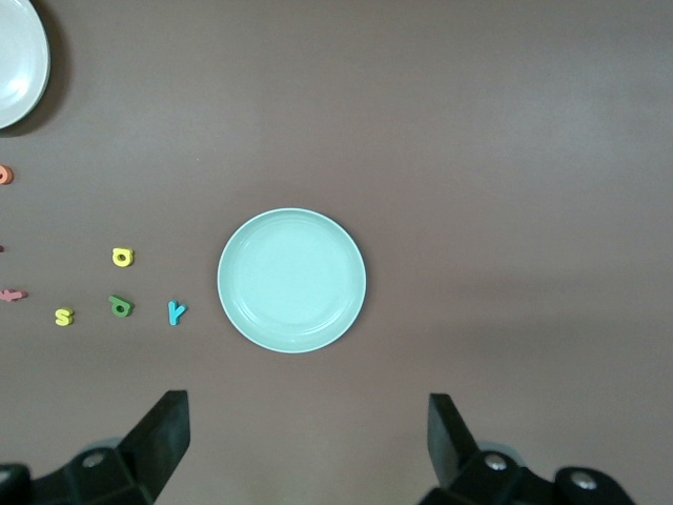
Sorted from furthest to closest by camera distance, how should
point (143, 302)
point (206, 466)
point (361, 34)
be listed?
point (206, 466)
point (143, 302)
point (361, 34)

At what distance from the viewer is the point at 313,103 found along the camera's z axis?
1.741ft

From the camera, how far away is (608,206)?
0.550 m

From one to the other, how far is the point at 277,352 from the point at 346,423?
150 millimetres

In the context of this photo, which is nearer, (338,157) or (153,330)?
(338,157)

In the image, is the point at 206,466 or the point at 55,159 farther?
the point at 206,466

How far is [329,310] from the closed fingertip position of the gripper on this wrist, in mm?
408

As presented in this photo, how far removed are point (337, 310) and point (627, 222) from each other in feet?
1.370

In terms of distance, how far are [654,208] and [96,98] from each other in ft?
2.510

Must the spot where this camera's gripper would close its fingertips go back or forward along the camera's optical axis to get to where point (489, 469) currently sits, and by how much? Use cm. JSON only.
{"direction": "back", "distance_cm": 6.3}

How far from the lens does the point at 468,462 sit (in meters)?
0.109

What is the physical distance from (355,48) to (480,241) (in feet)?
0.993

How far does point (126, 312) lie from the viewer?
0.572m

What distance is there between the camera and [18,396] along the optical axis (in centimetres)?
60.0

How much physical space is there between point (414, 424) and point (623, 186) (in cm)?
44.3

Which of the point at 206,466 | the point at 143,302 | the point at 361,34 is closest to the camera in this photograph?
the point at 361,34

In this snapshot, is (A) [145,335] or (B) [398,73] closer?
(B) [398,73]

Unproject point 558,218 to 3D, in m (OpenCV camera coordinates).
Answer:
(0.301, -0.049, 0.554)

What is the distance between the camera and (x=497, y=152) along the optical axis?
1.770 feet

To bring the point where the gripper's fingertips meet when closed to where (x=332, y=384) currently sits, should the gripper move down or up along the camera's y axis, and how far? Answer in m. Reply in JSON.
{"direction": "down", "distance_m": 0.131}

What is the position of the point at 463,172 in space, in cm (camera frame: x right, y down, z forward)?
(16.6, -11.0, 54.4)

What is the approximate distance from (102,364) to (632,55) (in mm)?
840

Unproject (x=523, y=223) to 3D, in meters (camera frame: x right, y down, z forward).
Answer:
(0.252, -0.042, 0.555)

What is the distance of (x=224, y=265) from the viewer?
54.5 centimetres

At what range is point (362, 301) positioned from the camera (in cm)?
55.2

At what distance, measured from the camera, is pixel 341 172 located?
1.788 ft

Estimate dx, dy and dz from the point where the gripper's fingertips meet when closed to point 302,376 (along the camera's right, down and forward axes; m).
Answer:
(-0.043, 0.118, 0.429)
